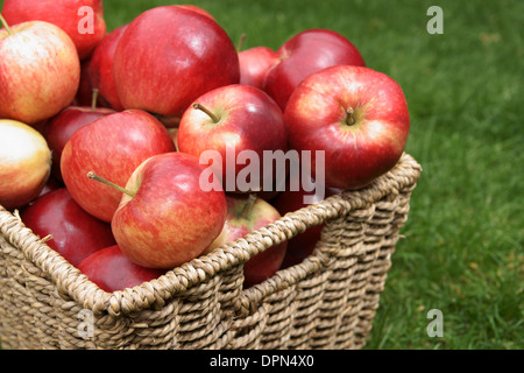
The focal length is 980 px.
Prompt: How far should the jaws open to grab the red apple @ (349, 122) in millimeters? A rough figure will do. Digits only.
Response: 74

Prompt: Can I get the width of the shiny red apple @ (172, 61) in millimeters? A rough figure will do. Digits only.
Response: 77

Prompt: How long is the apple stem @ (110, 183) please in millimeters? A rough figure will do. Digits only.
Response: 28

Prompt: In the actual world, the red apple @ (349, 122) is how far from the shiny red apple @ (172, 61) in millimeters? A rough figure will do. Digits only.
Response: 118

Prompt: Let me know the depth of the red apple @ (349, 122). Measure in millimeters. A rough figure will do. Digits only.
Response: 581

